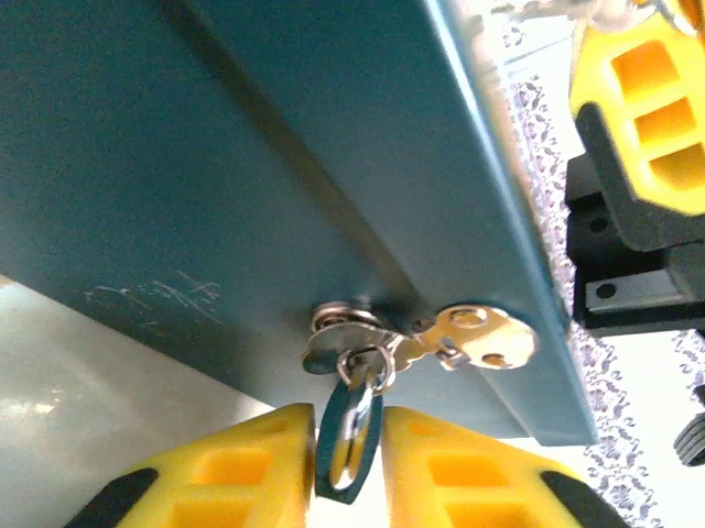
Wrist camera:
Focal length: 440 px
Input: I'd like the distance from the camera to the padlock at (x=350, y=422). (in mm) Tell me briefly.
Output: 72 mm.
Input: Looking at this photo, what's the depth of the key at (x=485, y=336)? (in mm) Tell me briefly.
Output: 64 mm, roughly.
Input: What distance is the case at (x=221, y=165) from the camera at? (in mm) Tell me briefly.
Output: Maybe 48 mm.
Input: Figure out whether the point at (x=365, y=337) or the point at (x=534, y=97) is nearer the camera. Answer in a sentence.
Output: The point at (x=365, y=337) is nearer the lens.
Input: Give the depth of the point at (x=300, y=424) relative to the camera. (in mm) Answer in a sentence.
Output: I'd say 80 mm.
Input: Give the depth of the point at (x=109, y=479) relative to the camera. (in mm) Answer in a sentence.
Output: It's roughly 75 mm from the lens.
Input: Figure out the depth difference between the point at (x=640, y=325) and the closer point at (x=126, y=458)
(in mm) Tell me briefly.
Output: Close to 46 mm.
